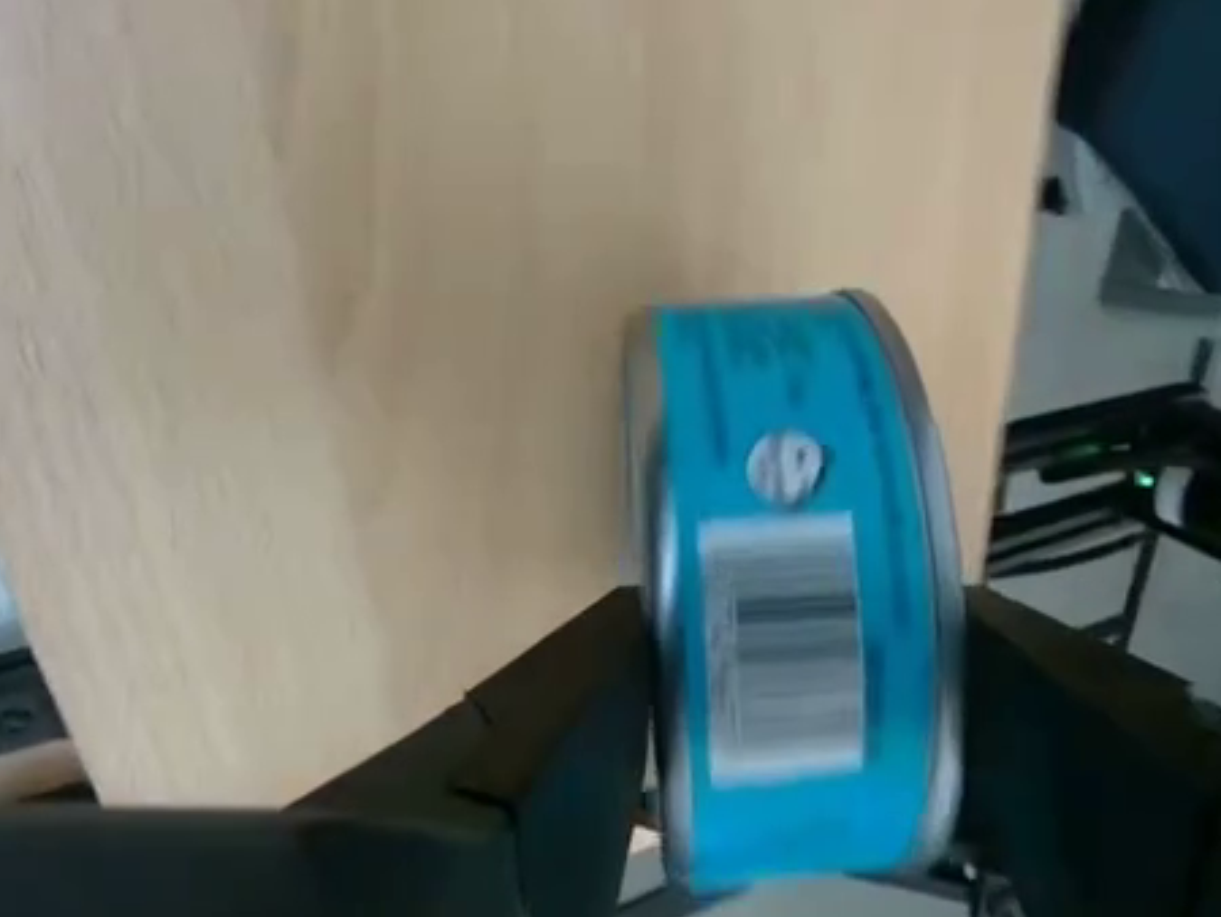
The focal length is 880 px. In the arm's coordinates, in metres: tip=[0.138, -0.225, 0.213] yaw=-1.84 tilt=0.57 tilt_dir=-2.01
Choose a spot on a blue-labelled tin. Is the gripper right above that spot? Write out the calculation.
Blue-labelled tin: pixel (785, 465)
Going straight down, the gripper lands at: (799, 639)
Gap right in the image: about -0.005 m
Gap up in the image: about 0.026 m
Image right, in the arm's axes = (cos(yaw), sin(yaw)) = (cos(-1.84), sin(-1.84)) = (-0.266, -0.964)
Image up, in the arm's axes = (-sin(yaw), cos(yaw)) = (0.964, -0.266)
Move = gap right * image right + gap up * image up = -0.005 * (-0.266, -0.964) + 0.026 * (0.964, -0.266) = (0.026, -0.002) m
New position = tip + move = (0.138, -0.225) + (0.026, -0.002) = (0.164, -0.227) m
Distance to move = sqrt(0.026^2 + (-0.002)^2) = 0.026 m
Lined up (within 0.02 m)? 0.026 >= 0.02, so no
